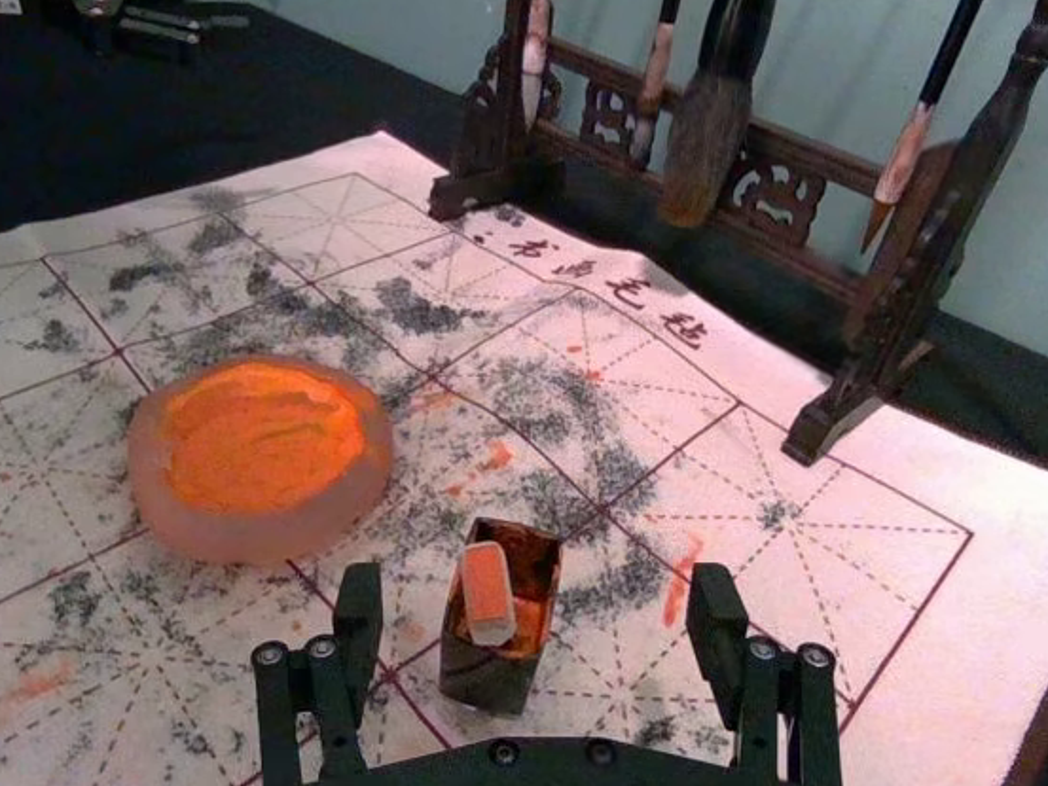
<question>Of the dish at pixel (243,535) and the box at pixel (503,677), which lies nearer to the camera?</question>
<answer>the box</answer>
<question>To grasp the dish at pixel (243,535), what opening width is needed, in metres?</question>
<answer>0.093 metres</answer>
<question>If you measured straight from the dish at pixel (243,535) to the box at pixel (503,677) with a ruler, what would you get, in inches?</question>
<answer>4.0 inches</answer>
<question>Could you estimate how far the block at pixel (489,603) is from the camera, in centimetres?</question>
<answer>17.3 centimetres</answer>
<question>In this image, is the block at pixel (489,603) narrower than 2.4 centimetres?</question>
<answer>yes</answer>
